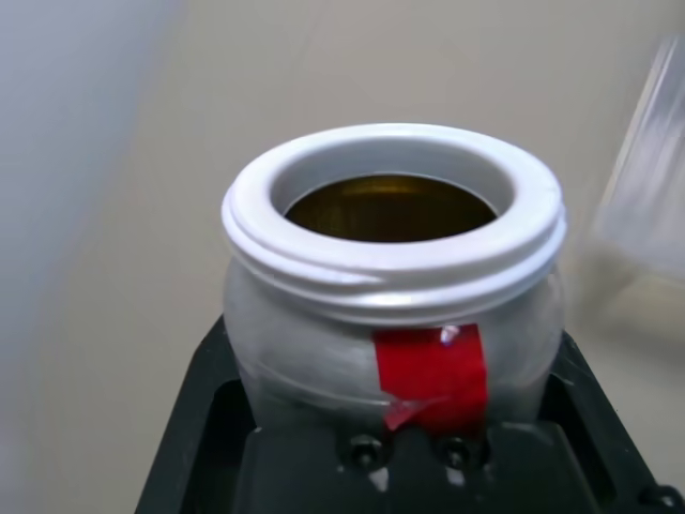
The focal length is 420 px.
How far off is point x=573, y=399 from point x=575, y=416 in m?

0.003

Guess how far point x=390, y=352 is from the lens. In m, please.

0.063

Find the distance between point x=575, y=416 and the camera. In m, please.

0.072

